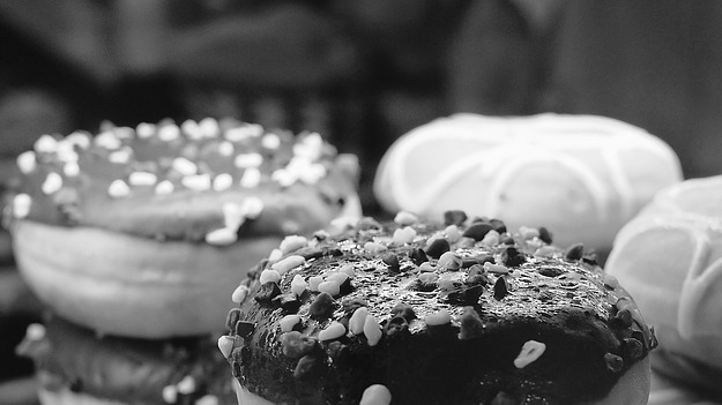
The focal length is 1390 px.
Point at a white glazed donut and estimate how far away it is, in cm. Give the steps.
Position in the image: (529, 173)
Opposite edges: (377, 169), (679, 178)
Size in the image = sqrt((679 - 377)^2 + (178 - 169)^2) = 302 px
Physical size ≈ 9.4 cm
Depth = focal length * physical size / size in the image = 1390 * 9.4 / 302 = 43.3 cm
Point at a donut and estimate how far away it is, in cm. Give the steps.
Position in the image: (440, 367)
Opposite edges: (222, 339), (645, 395)
Size in the image = sqrt((645 - 222)^2 + (395 - 339)^2) = 427 px
Physical size ≈ 8.4 cm
Depth = focal length * physical size / size in the image = 1390 * 8.4 / 427 = 27.3 cm
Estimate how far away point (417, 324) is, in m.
0.267
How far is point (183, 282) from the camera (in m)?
0.353
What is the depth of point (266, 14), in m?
0.496
